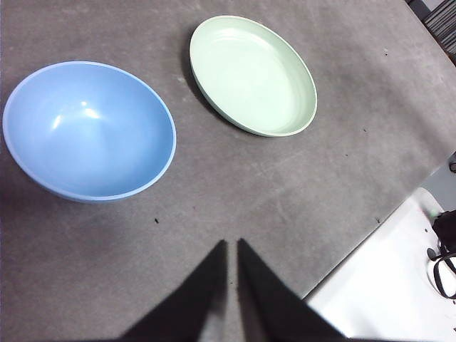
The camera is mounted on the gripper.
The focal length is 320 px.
To point right at the green plate near <249, 73>, I need to shift twenty-three millimetres to the right and forty millimetres up.
The Euclidean distance from the gripper fingertips to the blue bowl near <89, 131> is two hundred fifty-four millimetres.
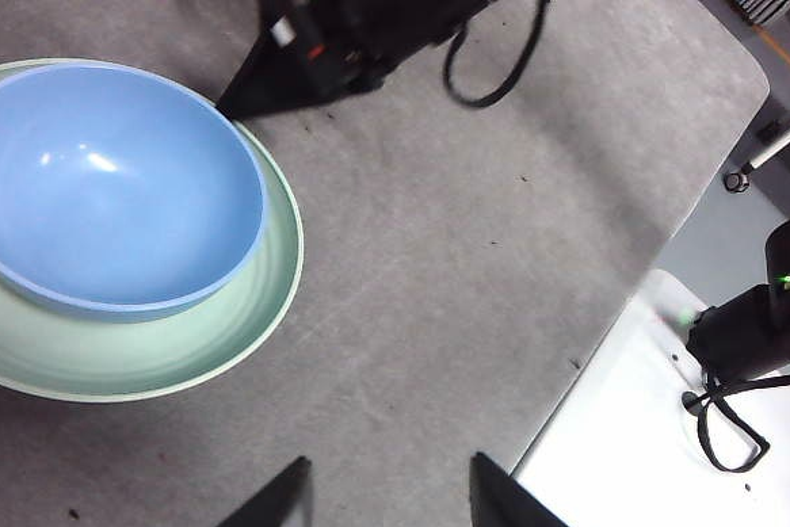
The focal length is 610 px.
To point right at the blue bowl near <107, 193>, I need to shift one hundred forty-five millimetres to the left and twenty-five millimetres up.
The Euclidean distance from the gripper fingertips to the green plate near <35, 351> is two hundred two millimetres.
